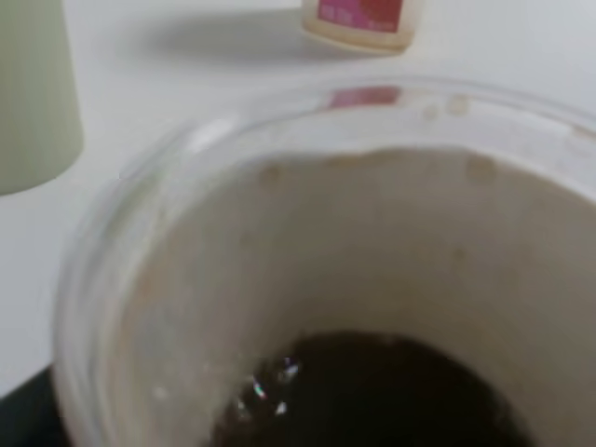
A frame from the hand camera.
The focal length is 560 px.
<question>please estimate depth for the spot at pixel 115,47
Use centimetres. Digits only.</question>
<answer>26.5</answer>
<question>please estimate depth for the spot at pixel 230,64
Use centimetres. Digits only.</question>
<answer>26.0</answer>
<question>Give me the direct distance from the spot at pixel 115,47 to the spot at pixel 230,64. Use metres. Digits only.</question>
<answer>0.054</answer>
